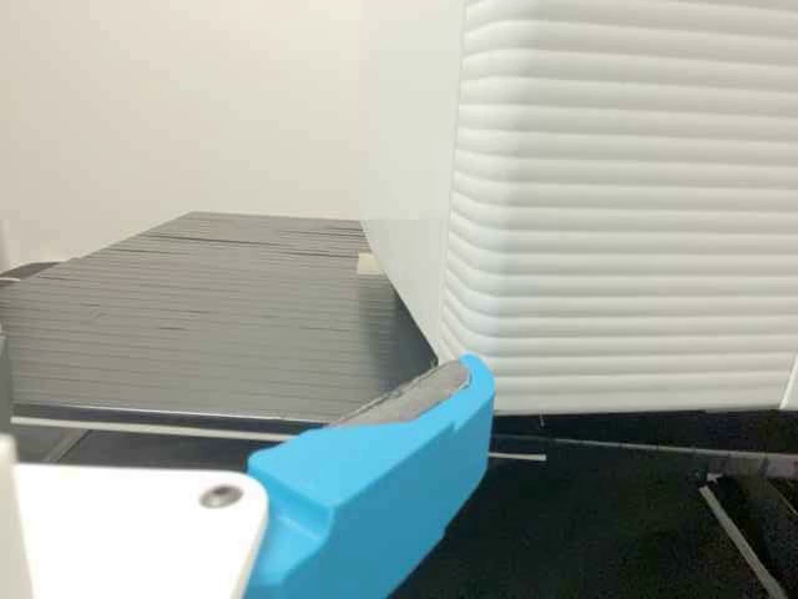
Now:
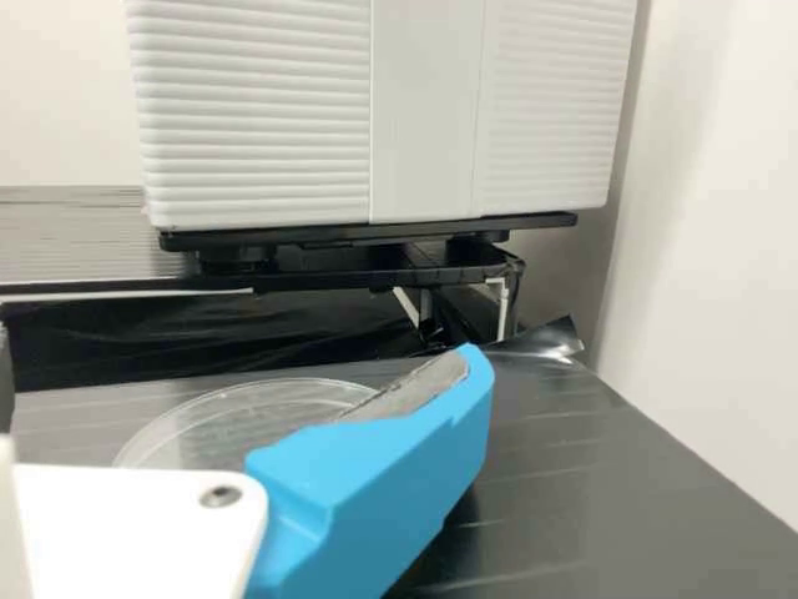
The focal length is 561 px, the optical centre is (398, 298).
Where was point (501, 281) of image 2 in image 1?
out of view
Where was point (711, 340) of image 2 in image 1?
out of view
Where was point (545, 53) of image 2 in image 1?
out of view
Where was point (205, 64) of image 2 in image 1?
[598, 178]
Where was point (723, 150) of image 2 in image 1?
out of view
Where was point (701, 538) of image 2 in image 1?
out of view
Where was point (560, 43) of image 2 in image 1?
out of view
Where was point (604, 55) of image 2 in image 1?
out of view
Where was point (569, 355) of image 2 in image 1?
out of view
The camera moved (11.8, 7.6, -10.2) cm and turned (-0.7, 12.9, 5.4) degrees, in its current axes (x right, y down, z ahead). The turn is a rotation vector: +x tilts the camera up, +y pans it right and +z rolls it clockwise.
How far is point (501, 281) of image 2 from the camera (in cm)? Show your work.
In image 1: out of view, so can't triangulate
Depth by eye ~ 41.0 cm
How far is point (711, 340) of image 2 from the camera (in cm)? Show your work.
In image 1: out of view, so can't triangulate
Depth by eye ~ 34.9 cm
